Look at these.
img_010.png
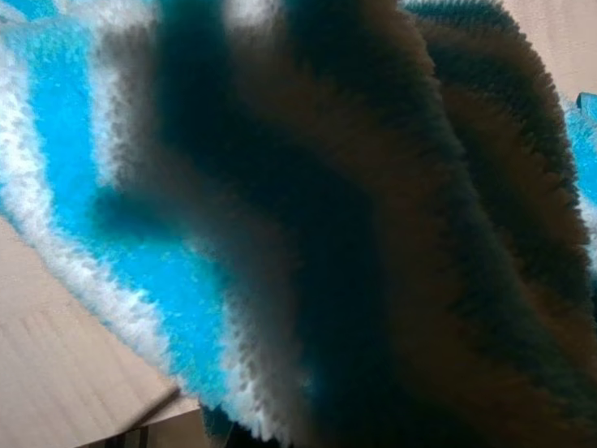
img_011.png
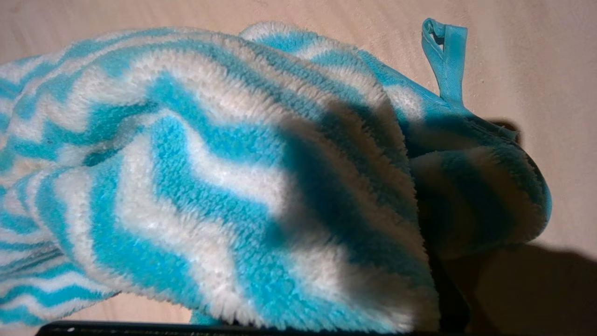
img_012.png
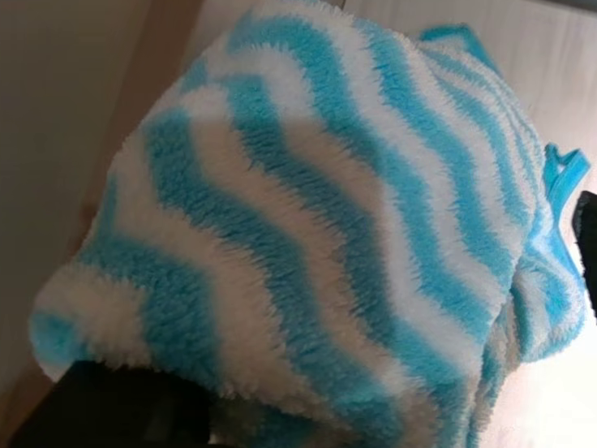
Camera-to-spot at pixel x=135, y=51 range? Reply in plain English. The range from the camera to the spot at pixel x=135, y=51 is 172 mm.
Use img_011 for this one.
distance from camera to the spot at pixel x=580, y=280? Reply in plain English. The spot at pixel x=580, y=280 is at a depth of 132 mm.
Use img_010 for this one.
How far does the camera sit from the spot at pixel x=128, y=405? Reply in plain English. The camera sees the spot at pixel x=128, y=405 at a depth of 256 mm.
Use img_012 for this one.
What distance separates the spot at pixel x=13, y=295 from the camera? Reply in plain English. The spot at pixel x=13, y=295 sits 159 mm from the camera.
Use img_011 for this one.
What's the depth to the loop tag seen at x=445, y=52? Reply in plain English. The camera sees the loop tag seen at x=445, y=52 at a depth of 139 mm.
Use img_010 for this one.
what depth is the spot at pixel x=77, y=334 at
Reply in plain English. The spot at pixel x=77, y=334 lies at roughly 248 mm from the camera.
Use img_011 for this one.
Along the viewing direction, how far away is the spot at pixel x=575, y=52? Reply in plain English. Looking through the camera, the spot at pixel x=575, y=52 is about 129 mm away.
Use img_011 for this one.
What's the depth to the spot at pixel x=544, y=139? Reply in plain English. The depth of the spot at pixel x=544, y=139 is 133 mm.
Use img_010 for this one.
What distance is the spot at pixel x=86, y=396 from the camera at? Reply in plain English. The z-distance from the camera to the spot at pixel x=86, y=396 is 256 mm.
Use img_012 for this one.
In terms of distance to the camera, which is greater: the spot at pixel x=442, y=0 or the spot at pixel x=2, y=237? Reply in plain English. Depth comparison of the spot at pixel x=442, y=0 and the spot at pixel x=2, y=237: the farther is the spot at pixel x=442, y=0.
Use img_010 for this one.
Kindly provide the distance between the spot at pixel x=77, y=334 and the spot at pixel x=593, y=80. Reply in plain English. Between the spot at pixel x=77, y=334 and the spot at pixel x=593, y=80, the distance is 253 mm.
